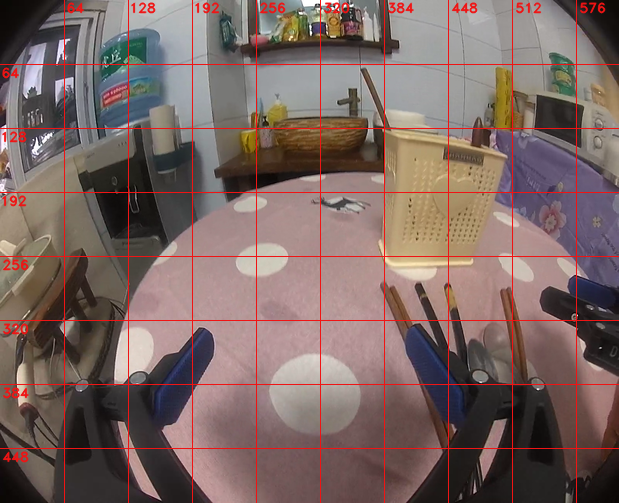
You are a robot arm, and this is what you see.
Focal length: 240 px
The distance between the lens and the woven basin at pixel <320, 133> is 0.73 metres.
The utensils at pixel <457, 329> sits 0.19 metres from the camera.
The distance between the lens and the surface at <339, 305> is 0.23 metres.
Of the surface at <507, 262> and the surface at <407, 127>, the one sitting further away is the surface at <407, 127>.
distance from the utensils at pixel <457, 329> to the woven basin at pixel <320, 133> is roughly 0.74 metres
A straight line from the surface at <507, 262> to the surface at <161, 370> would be 0.41 metres long.
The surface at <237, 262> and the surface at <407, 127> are 0.68 metres apart.
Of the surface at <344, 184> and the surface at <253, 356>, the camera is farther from the surface at <344, 184>.
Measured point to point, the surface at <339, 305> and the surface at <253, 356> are 0.10 metres apart.
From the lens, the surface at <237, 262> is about 0.30 metres away.
